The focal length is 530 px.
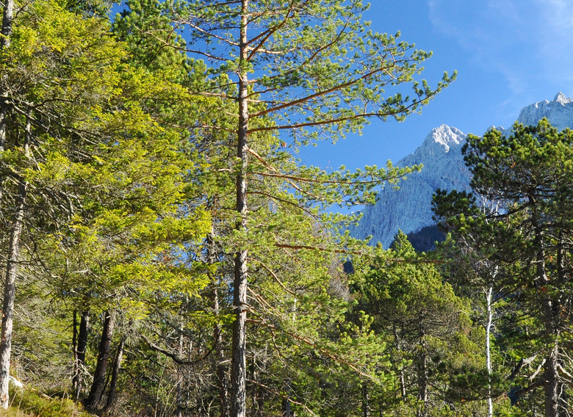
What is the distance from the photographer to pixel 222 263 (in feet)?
36.7

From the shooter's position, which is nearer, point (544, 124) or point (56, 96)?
point (56, 96)

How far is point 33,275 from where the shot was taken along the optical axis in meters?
11.5

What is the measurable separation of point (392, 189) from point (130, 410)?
671 inches

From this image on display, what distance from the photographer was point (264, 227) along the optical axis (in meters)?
10.2

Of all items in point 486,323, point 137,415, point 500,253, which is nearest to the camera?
point 500,253

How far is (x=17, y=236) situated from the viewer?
1042cm

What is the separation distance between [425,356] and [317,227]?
14102mm

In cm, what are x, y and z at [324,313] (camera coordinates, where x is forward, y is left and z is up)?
(1158, -84, -231)

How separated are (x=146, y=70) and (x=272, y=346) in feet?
24.4

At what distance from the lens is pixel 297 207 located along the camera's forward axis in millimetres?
11484

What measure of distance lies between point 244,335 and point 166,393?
10.3 meters

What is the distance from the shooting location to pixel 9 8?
1179cm

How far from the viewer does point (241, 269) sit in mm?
10963

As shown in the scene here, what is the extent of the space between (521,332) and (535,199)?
355 cm

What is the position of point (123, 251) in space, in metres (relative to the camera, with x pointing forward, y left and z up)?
(10.32, 3.16, -0.84)

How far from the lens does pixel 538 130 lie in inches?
538

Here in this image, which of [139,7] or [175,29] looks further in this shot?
[139,7]

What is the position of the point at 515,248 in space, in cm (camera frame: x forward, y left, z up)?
(1257, -547, -96)

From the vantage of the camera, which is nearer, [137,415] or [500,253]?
[500,253]

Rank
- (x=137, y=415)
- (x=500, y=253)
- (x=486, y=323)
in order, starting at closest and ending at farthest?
(x=500, y=253)
(x=486, y=323)
(x=137, y=415)

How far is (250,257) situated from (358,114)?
3655 mm

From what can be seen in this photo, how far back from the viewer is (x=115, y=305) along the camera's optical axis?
9875mm
